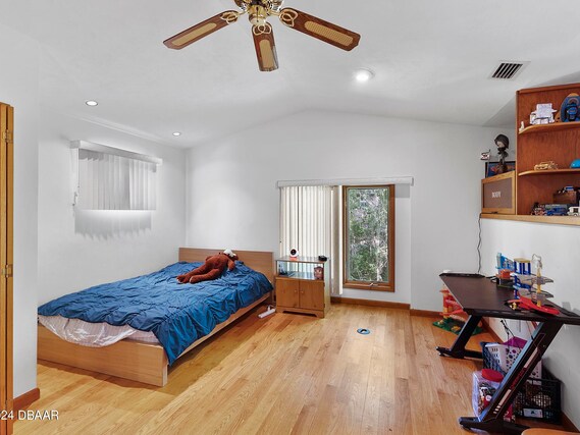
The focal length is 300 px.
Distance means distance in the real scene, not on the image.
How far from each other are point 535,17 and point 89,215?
438 cm

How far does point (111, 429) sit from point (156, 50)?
2.73 meters

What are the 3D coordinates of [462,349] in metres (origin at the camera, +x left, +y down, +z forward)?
(-1.63, 1.25, 2.76)

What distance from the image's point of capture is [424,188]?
386cm

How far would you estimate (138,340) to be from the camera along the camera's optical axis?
2.51 m

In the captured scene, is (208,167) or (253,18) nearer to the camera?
(253,18)

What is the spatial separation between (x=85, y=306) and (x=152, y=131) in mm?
2469

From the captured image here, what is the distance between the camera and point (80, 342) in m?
2.64

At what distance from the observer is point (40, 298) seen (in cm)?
312

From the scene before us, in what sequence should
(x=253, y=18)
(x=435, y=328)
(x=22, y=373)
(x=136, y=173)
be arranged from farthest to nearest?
1. (x=136, y=173)
2. (x=435, y=328)
3. (x=22, y=373)
4. (x=253, y=18)

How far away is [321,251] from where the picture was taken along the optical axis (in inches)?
172

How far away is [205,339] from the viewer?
3125 mm

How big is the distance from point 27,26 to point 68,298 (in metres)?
2.32

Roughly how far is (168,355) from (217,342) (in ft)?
2.70

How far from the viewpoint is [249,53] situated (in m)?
2.67

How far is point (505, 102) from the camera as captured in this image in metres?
2.88

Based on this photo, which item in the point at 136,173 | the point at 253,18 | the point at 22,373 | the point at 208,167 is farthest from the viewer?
the point at 208,167

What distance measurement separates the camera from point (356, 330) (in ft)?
11.3

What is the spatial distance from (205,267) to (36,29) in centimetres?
284

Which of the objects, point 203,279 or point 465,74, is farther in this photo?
point 203,279

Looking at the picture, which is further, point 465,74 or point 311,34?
point 465,74

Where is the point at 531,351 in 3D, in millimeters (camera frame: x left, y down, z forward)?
(-1461, 813, 1751)

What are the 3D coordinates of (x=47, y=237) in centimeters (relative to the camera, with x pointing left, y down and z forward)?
(249, 21, 321)
